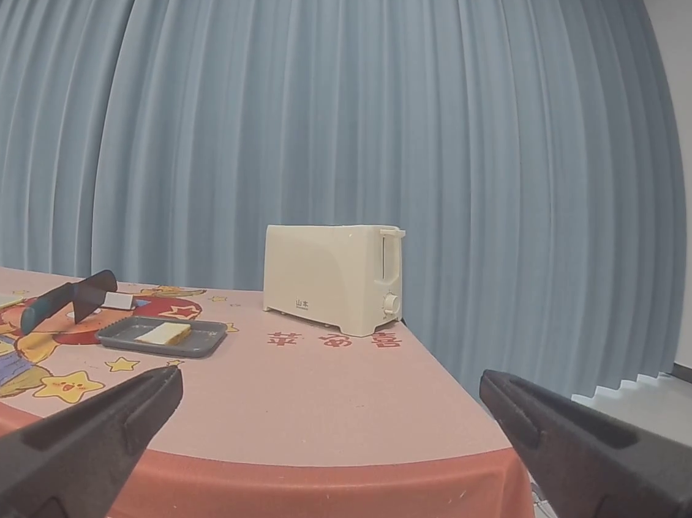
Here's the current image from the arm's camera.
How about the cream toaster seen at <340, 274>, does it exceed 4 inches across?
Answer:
yes
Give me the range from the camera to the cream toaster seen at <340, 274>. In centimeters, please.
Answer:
approximately 46.3 centimeters
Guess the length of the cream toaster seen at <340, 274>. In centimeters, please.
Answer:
approximately 23.9 centimeters
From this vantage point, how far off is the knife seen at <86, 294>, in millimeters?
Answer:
approximately 416 millimeters
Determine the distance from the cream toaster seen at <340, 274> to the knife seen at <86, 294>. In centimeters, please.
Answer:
approximately 39.9 centimeters
